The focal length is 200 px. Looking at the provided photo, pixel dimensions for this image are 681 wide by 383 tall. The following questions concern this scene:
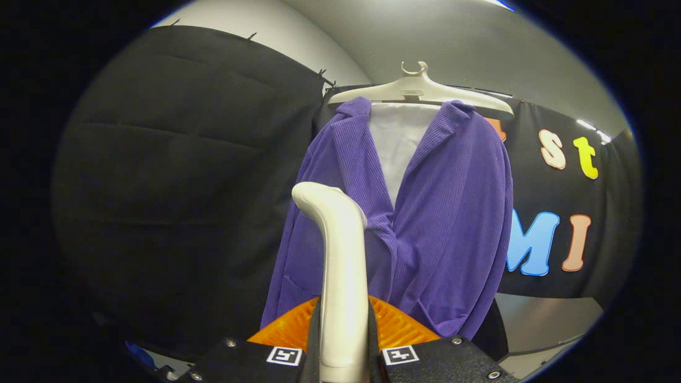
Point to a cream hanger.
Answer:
(420, 90)

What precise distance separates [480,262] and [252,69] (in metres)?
1.11

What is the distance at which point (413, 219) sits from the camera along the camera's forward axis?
251 mm

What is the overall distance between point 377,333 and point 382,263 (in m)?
0.17

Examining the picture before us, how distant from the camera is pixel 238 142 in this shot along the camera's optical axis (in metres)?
0.73

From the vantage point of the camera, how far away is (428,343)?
5.7 cm

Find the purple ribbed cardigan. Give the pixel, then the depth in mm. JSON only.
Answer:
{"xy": [436, 227], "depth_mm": 234}

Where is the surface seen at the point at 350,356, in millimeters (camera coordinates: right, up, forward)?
(4, -93, 68)

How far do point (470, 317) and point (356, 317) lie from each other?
25.4 centimetres

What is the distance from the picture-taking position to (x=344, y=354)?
6.9 cm

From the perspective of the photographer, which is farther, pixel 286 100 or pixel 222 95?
pixel 286 100

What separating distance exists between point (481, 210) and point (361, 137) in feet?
0.68

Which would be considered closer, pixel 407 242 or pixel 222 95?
pixel 407 242

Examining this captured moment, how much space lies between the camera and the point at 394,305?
21.8cm

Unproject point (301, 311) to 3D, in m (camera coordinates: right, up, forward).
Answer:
(-0.025, -0.084, 0.103)

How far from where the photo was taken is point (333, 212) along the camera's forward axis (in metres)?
0.15

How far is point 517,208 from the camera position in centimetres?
58.5

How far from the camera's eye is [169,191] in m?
0.51

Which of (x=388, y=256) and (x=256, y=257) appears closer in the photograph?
(x=388, y=256)

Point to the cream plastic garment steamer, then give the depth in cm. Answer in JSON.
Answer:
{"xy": [342, 276], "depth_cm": 11.2}
